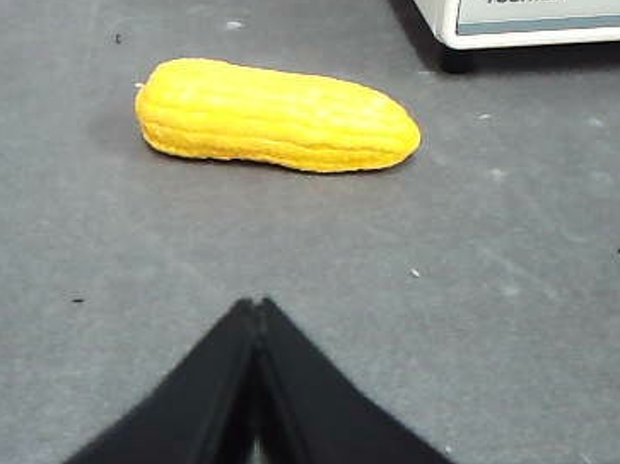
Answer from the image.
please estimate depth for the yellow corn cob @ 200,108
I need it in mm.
355
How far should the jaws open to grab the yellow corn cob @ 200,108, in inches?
1.7
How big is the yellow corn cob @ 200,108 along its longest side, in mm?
134
